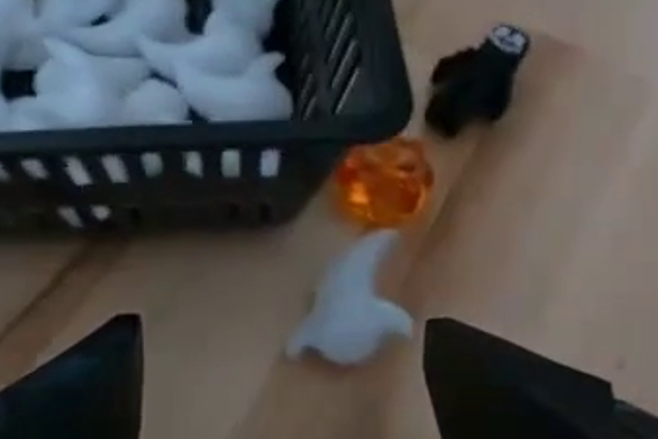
If the end effector should aim straight at the orange pumpkin-like bead, what in-plane move is needed? Tell me briefly. -> Correction is 2.2 centimeters right and 1.7 centimeters up.
Distance between end-effector fingertips and the white ghost? Tell me briefly. -> 2.9 centimeters from the fingertips.
Tell me the distance from the camera to the orange pumpkin-like bead. Tell me briefly. -> The camera is 14.9 centimeters from the orange pumpkin-like bead.
